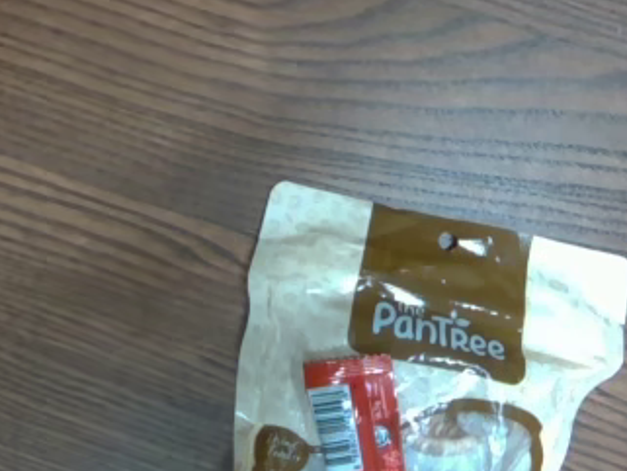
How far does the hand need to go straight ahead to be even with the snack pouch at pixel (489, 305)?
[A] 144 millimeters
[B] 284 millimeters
A
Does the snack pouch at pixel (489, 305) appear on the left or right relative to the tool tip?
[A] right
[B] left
A
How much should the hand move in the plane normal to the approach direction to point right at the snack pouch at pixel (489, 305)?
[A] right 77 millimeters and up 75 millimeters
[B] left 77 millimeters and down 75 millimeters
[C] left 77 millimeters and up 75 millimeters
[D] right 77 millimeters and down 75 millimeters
D
